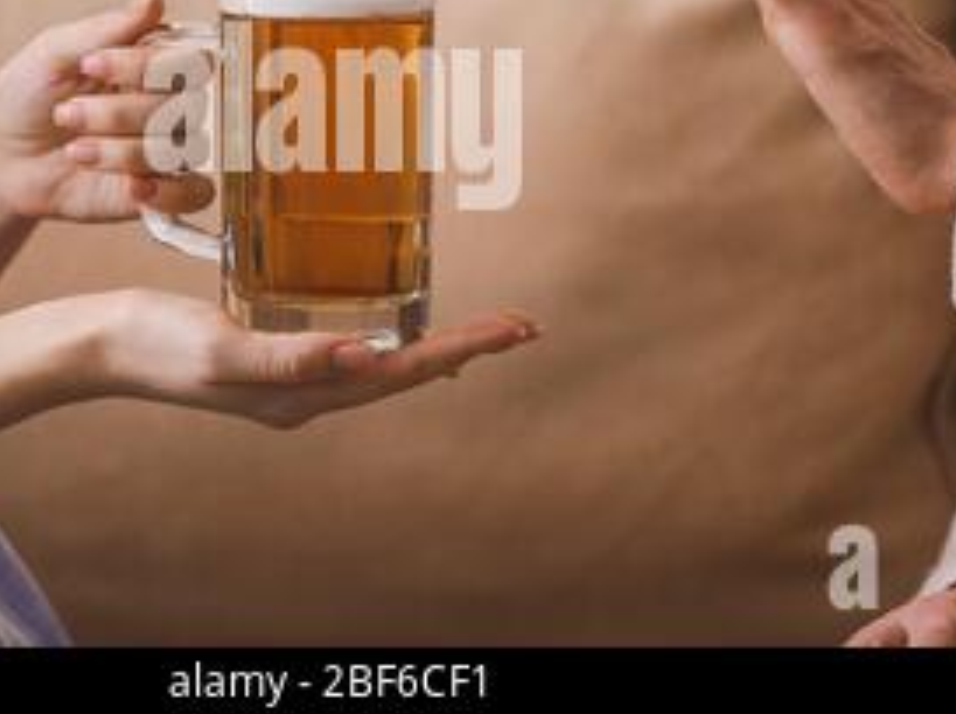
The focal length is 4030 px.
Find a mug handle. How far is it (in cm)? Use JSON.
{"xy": [166, 222], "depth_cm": 166.2}
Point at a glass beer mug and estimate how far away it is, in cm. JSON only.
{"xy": [320, 138], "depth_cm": 154.0}
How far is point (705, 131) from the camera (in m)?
1.885
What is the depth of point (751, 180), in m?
1.883
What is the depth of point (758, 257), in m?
1.879
